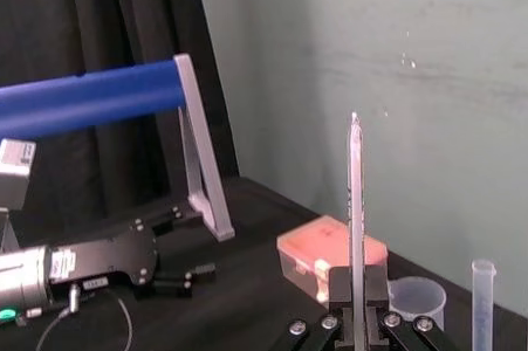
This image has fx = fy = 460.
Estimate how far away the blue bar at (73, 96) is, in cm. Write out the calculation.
True size ≈ 7.2 cm
Endpoints: (70, 76), (79, 129)
Size in pixels = √((79 − 70)² + (129 − 76)²) = 54 px
Distance = focal length × true size / size in pixels = 460 × 7.2 / 54 = 61.3 cm
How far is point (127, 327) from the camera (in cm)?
53.1
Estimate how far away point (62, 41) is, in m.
1.122
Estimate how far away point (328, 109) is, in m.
1.136
